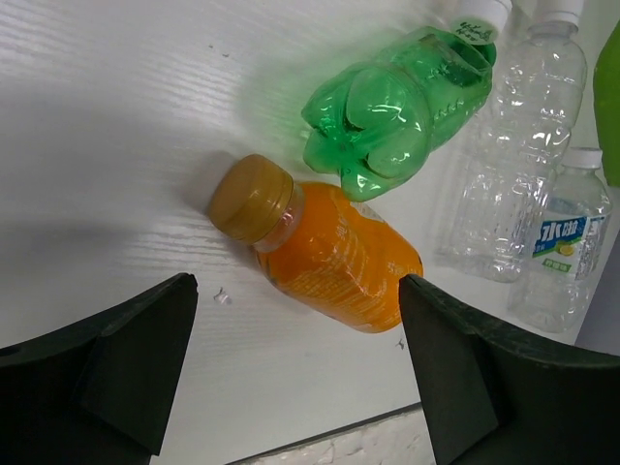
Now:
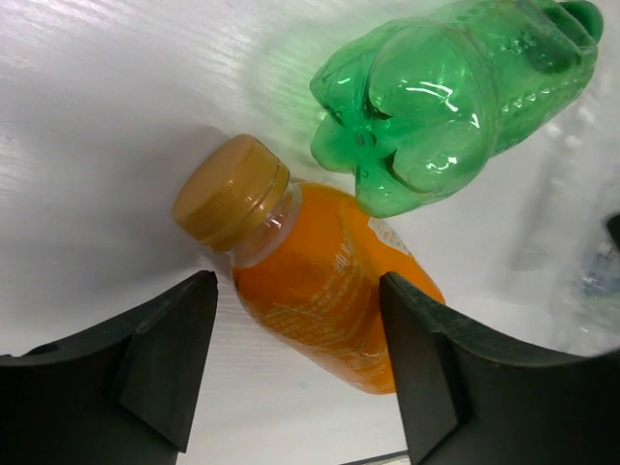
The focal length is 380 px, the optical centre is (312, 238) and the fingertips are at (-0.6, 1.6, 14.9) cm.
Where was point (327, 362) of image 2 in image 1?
[340, 312]
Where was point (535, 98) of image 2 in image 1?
[455, 107]
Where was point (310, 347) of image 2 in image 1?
[329, 300]
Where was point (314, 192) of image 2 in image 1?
[311, 188]
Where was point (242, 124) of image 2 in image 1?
[246, 145]
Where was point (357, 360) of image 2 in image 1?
[364, 303]
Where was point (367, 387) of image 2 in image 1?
[374, 327]
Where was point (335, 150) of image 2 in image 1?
[323, 157]
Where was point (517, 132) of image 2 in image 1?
[447, 131]
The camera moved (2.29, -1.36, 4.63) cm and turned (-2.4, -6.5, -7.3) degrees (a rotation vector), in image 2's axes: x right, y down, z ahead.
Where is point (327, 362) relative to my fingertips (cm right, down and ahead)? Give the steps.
Match in image 1: (340, 312)
Lens distortion: small
Without the rotation = (340, 312) rotated by (2.4, 6.5, 7.3) degrees = (375, 302)
Disparity in y = 302 - 362 = -60 px
Pixels from centre = 302 - 238 = 64 px
Depth = (focal length * move down - pixels from centre * move ahead) / disparity = (380 * (-1.36) - 64 * 4.63) / (-60) = (-516.8 - 296.32) / (-60) = -813.12 / (-60) = 13.6 cm
Right of the camera = (x - centre x) * depth / focal length = (327 - 312) * 13.6 / 380 = 0.5 cm
Down from the camera = (y - centre y) * depth / focal length = (362 - 238) * 13.6 / 380 = 4.4 cm
From the fingertips = (right, down, depth) - fingertips = (0.5, 4.4, 13.6) - (-0.6, 1.6, 14.9) = (1.1, 2.8, -1.3) cm
Would closing now pinch that exact spot? maybe
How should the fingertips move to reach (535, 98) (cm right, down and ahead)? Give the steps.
Match in image 1: (455, 107)
Lens distortion: small
Without the rotation = (455, 107) rotated by (2.4, 6.5, 7.3) degrees = (527, 105)
Disparity in x = 527 - 535 = -8 px, too small to triangulate
Estimated depth ~ 13.1 cm
Right of the camera = (x - centre x) * depth / focal length = (535 - 312) * 13.1 / 380 = 7.7 cm
Down from the camera = (y - centre y) * depth / focal length = (98 - 238) * 13.1 / 380 = -4.8 cm
From the fingertips = (right, down, depth) - fingertips = (7.7, -4.8, 13.1) - (-0.6, 1.6, 14.9) = (8.3, -6.4, -1.8) cm
Would closing now pinch that exact spot? no
